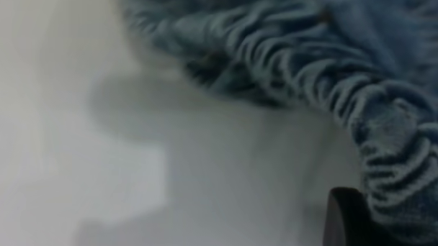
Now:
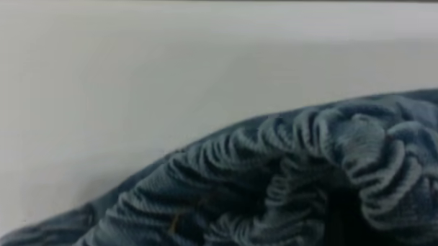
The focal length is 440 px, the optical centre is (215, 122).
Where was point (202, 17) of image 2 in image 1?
out of view
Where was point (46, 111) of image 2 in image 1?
out of view
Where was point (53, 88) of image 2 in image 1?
out of view
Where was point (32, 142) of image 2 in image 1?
out of view
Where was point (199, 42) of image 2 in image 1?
out of view
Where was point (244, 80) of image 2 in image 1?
out of view
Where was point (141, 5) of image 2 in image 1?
out of view
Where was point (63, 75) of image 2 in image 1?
out of view
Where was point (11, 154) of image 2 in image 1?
out of view
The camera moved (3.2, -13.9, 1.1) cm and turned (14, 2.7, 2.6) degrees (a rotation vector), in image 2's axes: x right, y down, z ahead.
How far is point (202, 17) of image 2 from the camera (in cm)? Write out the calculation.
In image 1: out of view, so can't triangulate
Depth ≈ 27.2 cm
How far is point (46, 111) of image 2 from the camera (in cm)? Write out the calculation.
In image 1: out of view, so can't triangulate
Depth ≈ 24.1 cm
